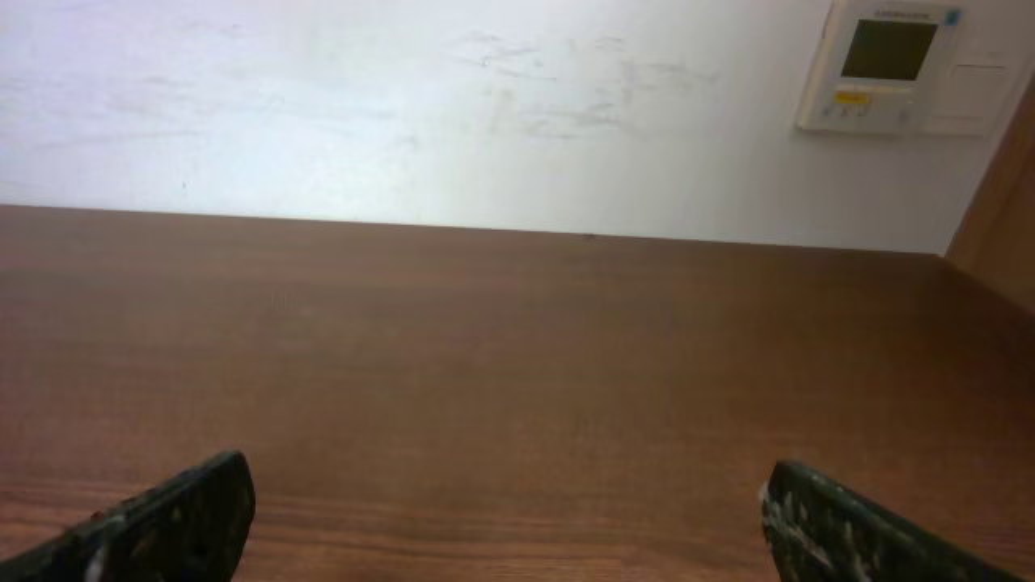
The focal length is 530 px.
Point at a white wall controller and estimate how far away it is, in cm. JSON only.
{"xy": [890, 39], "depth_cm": 51.7}
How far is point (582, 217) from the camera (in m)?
0.62
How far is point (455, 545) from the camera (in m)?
0.27
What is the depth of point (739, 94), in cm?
55.5
